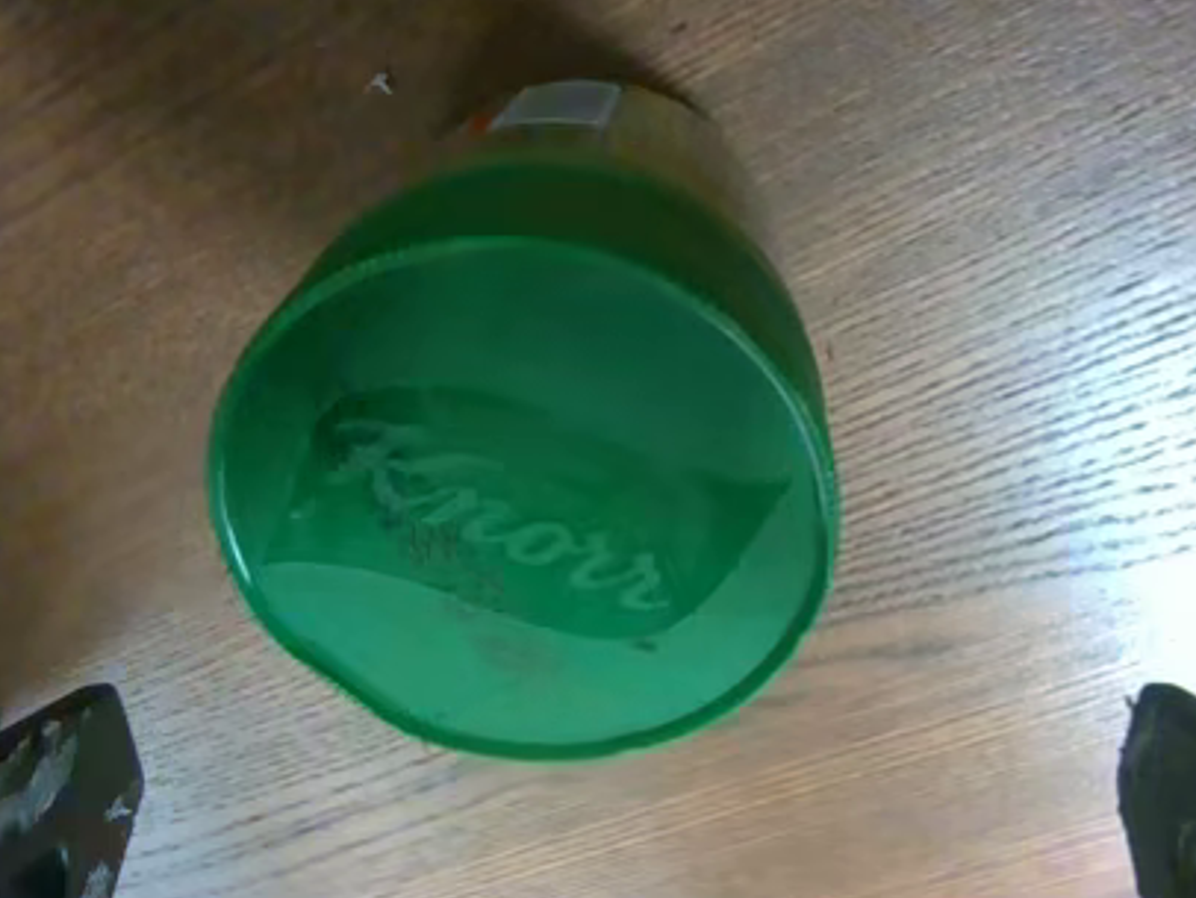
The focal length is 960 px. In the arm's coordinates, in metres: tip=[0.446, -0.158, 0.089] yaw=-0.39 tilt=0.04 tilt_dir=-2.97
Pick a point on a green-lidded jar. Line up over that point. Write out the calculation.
Green-lidded jar: pixel (522, 466)
Going straight down, the gripper lands at: (639, 650)
Error right in the image ≈ -0.012 m
Error up in the image ≈ 0.023 m
Image right, in the arm's axes = (cos(yaw), sin(yaw)) = (cos(-0.39), sin(-0.39)) = (0.925, -0.380)
Image up, in the arm's axes = (-sin(yaw), cos(yaw)) = (0.380, 0.925)
Move = error right * image right + error up * image up = -0.012 * (0.925, -0.380) + 0.023 * (0.380, 0.925) = (-0.002, 0.026) m
Target = tip + move = (0.446, -0.158) + (-0.002, 0.026) = (0.444, -0.132) m
Length of the move = sqrt((-0.002)^2 + 0.026^2) = 0.026 m
Lined up before the move (within 0.02 m)? 0.026 >= 0.02, so no
